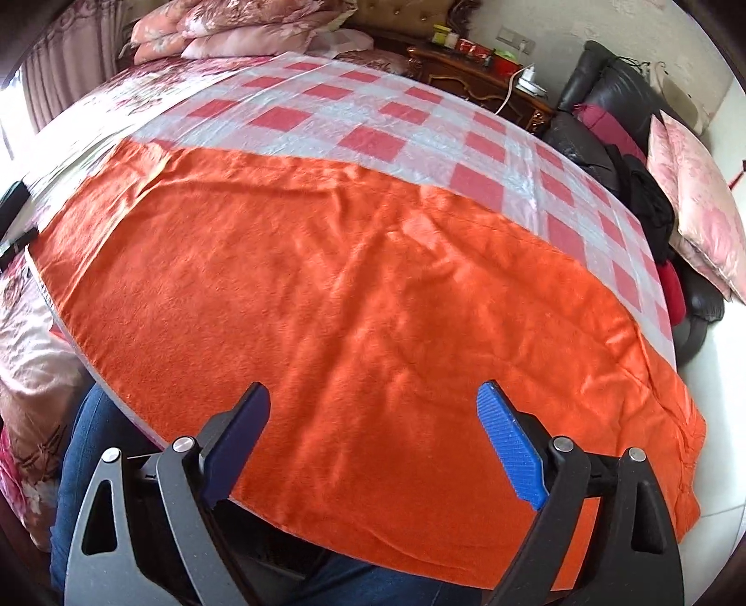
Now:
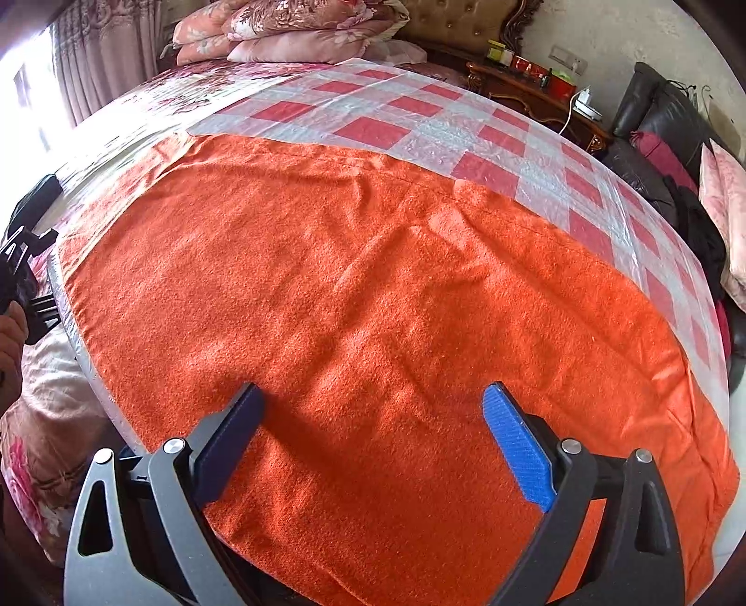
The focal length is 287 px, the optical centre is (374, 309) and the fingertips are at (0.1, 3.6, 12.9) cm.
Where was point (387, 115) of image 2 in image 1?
[304, 104]
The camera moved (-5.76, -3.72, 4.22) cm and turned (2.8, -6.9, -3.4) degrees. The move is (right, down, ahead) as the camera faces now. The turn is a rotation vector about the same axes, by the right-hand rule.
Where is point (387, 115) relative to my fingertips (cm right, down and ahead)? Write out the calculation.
Match in image 1: (304, 104)
Lens distortion: too large to triangulate
Depth ≈ 24.8 cm
Right of the camera ≈ 1.3 cm
Down from the camera ≈ -20.1 cm
From the fingertips = (right, down, depth) - fingertips = (1.3, -20.1, 24.8) - (0.1, 3.6, 12.9) = (1.2, -23.7, 11.9) cm
Between the fingers? no
